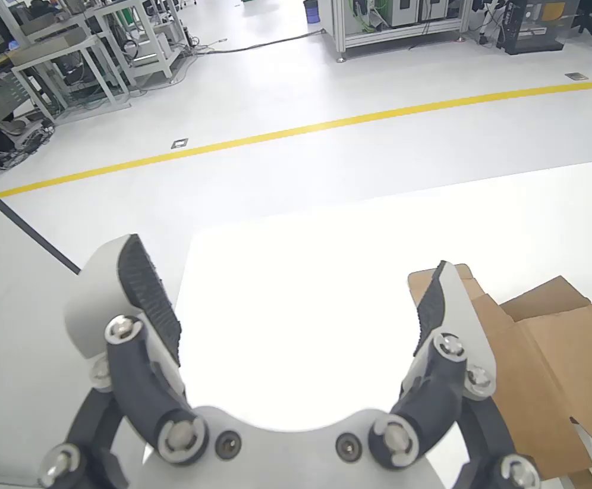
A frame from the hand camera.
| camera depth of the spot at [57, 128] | 289 centimetres |
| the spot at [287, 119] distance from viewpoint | 206 centimetres |
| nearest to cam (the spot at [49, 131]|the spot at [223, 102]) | the spot at [223, 102] |
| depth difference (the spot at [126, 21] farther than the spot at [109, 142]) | 70 centimetres |
